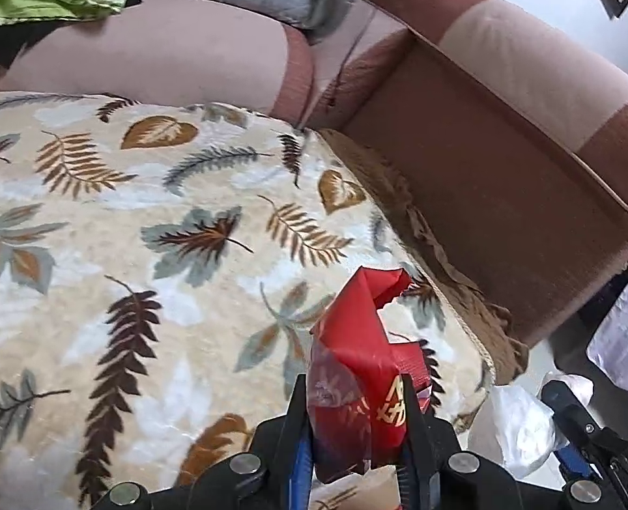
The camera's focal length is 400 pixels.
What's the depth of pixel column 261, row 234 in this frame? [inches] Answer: approximately 22.4 inches
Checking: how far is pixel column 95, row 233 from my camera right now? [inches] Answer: approximately 16.8 inches
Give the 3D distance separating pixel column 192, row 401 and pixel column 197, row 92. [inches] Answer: approximately 26.0 inches
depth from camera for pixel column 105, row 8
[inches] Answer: approximately 21.5 inches
